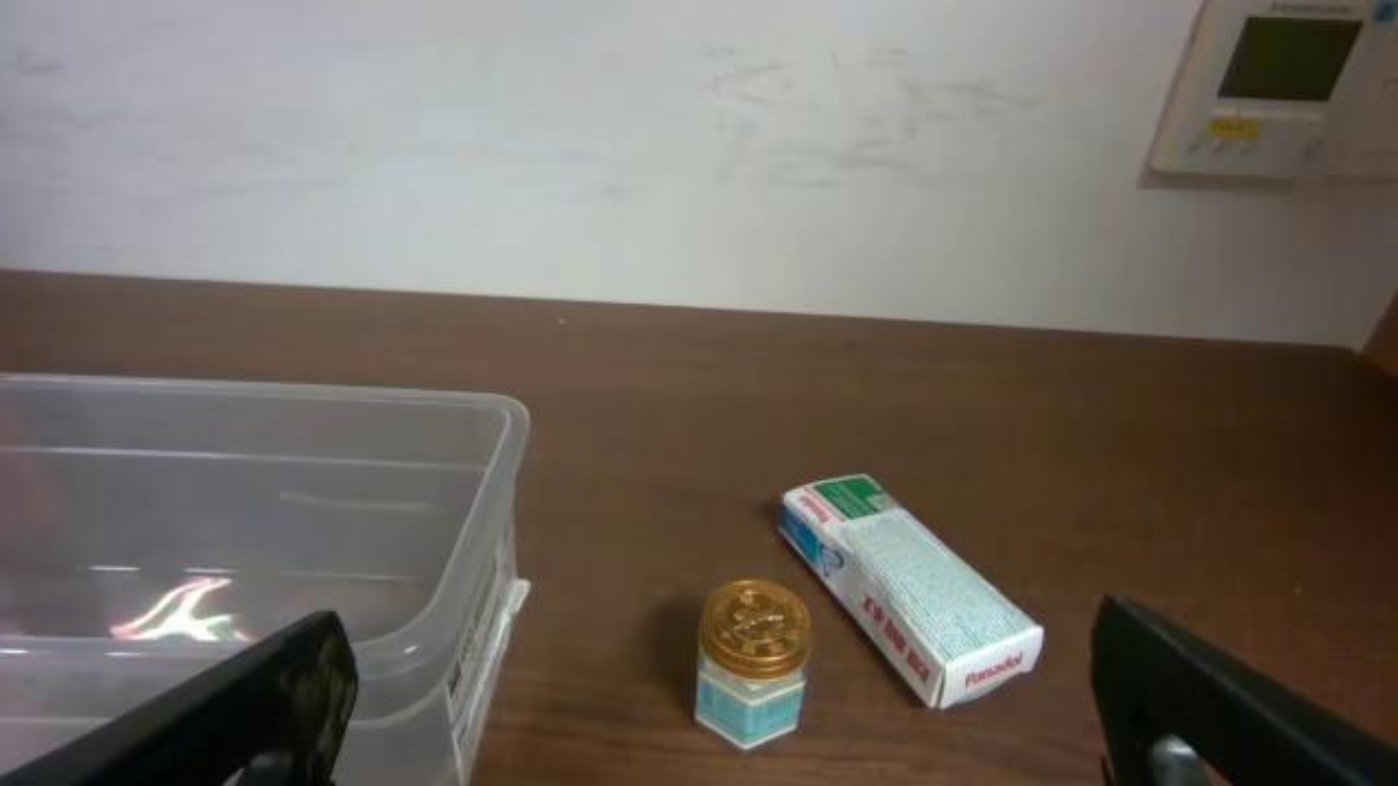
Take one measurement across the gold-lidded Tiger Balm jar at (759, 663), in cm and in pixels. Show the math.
Actual size ≈ 3.7 cm
Opposite edges: (700, 660), (805, 666)
Size in pixels = √((805 − 700)² + (666 − 660)²) = 105 px
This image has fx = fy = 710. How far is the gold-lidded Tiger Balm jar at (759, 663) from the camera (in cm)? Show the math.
Depth = focal length × actual size / size in pixels = 710 × 3.7 / 105 = 25.0 cm
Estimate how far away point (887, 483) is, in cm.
41.6
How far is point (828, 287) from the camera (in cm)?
61.3
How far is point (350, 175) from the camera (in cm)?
58.0
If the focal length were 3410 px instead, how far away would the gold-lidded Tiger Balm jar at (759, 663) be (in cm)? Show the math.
Depth = focal length × actual size / size in pixels = 3410 × 3.7 / 105 = 120.2 cm
